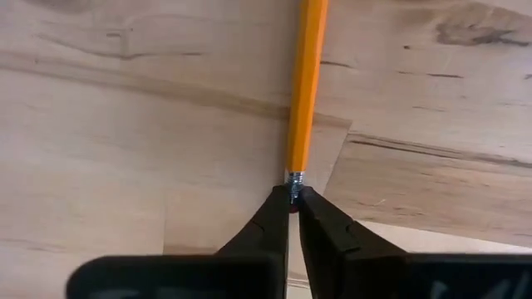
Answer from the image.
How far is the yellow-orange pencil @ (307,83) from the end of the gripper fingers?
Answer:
Approx. 46 mm
